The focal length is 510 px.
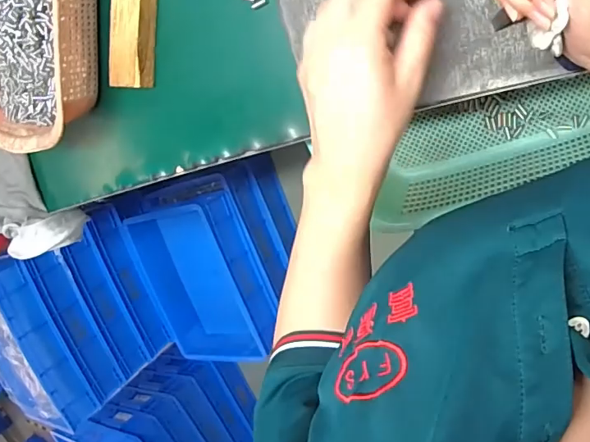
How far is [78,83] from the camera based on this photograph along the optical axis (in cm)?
44.4

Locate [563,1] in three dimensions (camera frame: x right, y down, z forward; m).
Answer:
(0.118, -0.099, 0.187)

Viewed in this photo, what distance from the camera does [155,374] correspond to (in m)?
1.64

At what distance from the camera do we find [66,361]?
41.28 inches

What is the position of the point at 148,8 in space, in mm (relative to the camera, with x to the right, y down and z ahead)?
(-137, -179, 403)

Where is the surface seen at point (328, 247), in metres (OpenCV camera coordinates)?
(0.021, 0.017, 0.324)

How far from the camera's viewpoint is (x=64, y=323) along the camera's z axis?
106.2 centimetres

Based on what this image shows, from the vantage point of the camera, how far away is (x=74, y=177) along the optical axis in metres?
0.55

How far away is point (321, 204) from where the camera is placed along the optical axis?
31.8cm

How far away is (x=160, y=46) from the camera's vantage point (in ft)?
1.40

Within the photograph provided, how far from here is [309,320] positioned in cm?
35.3

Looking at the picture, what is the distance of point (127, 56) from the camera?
41.5 cm
